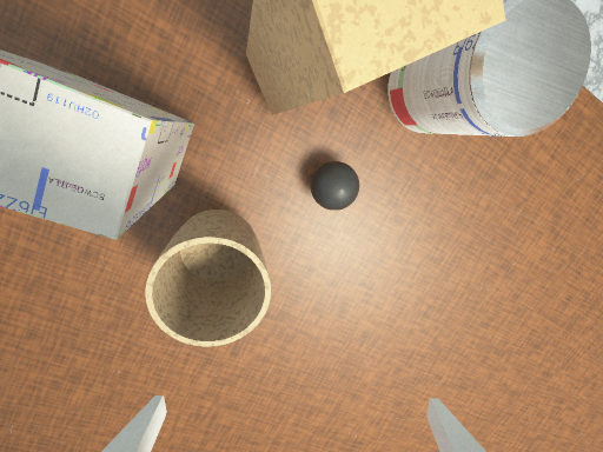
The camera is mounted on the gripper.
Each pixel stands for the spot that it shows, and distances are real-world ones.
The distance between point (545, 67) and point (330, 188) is 14.3 centimetres.
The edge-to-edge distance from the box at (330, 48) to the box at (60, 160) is 5.7 centimetres.
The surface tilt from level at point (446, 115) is 90°.
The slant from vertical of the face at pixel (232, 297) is 3°.
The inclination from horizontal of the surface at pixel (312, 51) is 90°.
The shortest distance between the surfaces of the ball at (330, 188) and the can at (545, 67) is 5.8 centimetres.
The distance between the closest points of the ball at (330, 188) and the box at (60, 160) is 9.8 centimetres.
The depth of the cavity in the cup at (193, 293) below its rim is 8.2 centimetres.
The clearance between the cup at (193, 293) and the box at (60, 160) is 2.5 centimetres.
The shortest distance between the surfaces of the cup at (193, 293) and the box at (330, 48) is 8.2 centimetres.
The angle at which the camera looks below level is 70°.
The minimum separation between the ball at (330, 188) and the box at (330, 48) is 4.9 centimetres.
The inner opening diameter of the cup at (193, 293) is 6.8 centimetres.
